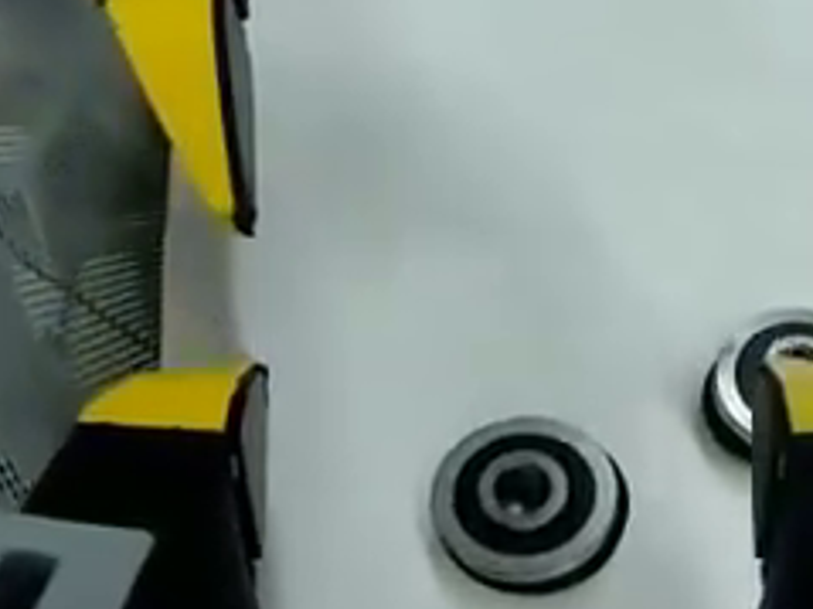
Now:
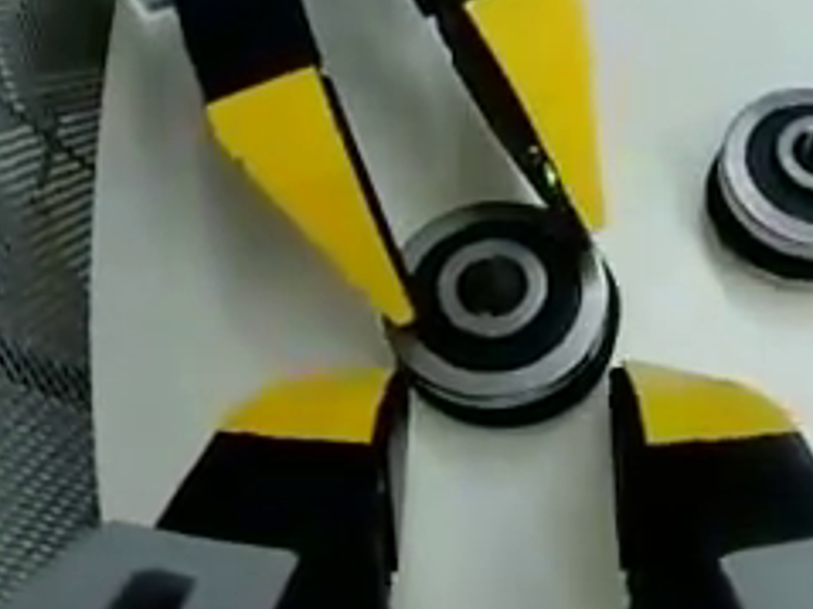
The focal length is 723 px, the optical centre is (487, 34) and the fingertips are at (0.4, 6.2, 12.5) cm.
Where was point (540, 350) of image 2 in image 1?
[561, 538]
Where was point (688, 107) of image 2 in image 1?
[689, 328]
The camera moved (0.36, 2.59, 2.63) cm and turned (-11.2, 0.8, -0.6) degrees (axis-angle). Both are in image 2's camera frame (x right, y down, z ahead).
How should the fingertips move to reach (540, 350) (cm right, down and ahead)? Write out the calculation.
Match in image 1: (561, 538)
Lens distortion: too large to triangulate
Estimated depth: about 11.6 cm
Right of the camera: about 0.9 cm
Down from the camera: about 5.5 cm
Offset = (right, down, depth) - fingertips = (0.9, 5.5, 11.6) - (0.4, 6.2, 12.5) = (0.5, -0.7, -0.9) cm
Is that point where the fingertips would close? yes
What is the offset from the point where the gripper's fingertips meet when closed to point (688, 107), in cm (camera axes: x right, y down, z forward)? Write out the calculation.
Match in image 1: (689, 328)
Lens distortion: too large to triangulate
Estimated depth: about 17.3 cm
Right of the camera: about 5.0 cm
Down from the camera: about 1.8 cm
Offset = (right, down, depth) - fingertips = (5.0, 1.8, 17.3) - (0.4, 6.2, 12.5) = (4.6, -4.4, 4.8) cm
Is that point where the fingertips would close? no
